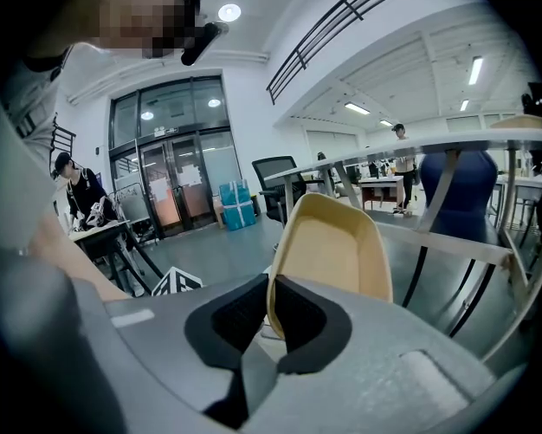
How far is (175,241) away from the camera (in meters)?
2.518

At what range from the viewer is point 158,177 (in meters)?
2.628

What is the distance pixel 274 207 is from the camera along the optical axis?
4.177 feet

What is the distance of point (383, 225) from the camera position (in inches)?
18.03

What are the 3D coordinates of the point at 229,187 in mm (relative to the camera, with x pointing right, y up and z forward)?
(-732, 521, 2227)

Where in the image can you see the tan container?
(337, 250)

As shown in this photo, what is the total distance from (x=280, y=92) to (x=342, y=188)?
3524mm

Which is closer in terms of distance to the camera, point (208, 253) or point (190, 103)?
point (208, 253)

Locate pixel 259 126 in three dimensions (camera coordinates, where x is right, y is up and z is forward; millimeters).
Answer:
(-324, 2468, 3129)

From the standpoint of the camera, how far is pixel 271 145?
3356 mm

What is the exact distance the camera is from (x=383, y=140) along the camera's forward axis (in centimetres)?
400.2

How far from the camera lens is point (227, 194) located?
223.7 centimetres

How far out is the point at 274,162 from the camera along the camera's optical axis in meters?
1.323

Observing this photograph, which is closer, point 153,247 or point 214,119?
point 153,247

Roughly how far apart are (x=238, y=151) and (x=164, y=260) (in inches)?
113.13

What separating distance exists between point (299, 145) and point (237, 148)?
191.7 centimetres

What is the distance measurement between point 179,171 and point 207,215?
4.434ft

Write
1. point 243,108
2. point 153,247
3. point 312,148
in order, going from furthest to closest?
point 312,148, point 243,108, point 153,247
